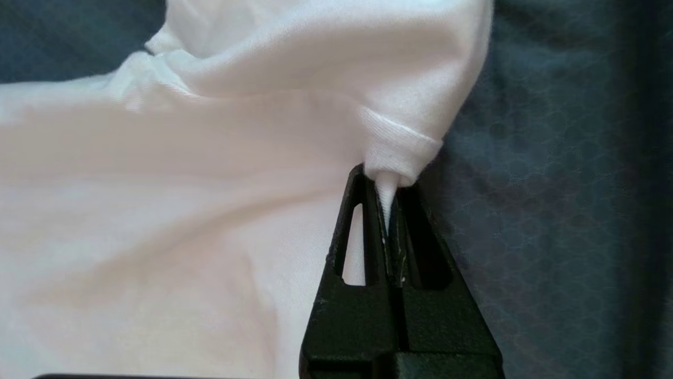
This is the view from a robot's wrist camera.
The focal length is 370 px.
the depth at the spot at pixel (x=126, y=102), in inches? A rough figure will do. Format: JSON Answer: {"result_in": 6}
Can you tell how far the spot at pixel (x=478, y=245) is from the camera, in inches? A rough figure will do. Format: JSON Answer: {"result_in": 6}
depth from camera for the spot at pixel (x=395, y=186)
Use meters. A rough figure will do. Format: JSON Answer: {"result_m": 0.11}
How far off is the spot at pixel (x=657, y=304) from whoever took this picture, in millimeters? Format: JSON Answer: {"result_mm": 124}
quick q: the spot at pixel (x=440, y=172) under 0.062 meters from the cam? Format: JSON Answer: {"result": false}
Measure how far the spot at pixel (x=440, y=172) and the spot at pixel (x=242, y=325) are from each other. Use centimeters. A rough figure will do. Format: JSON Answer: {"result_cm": 11}
